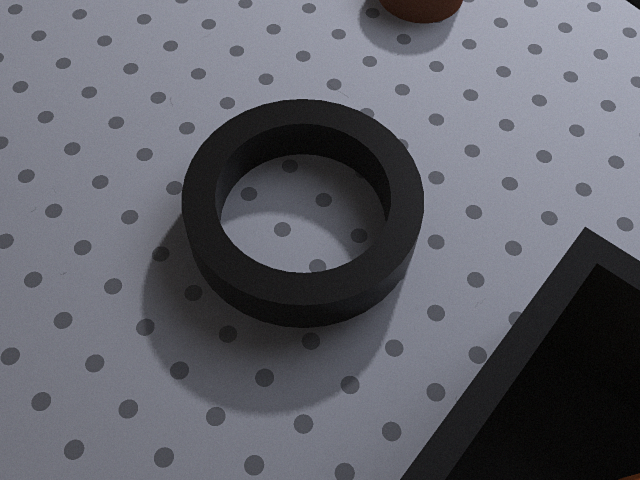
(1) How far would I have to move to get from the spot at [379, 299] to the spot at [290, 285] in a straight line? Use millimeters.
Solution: 43 mm
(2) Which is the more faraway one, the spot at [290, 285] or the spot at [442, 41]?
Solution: the spot at [442, 41]
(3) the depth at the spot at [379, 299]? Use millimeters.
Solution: 314 mm
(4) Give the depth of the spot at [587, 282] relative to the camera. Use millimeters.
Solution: 255 mm
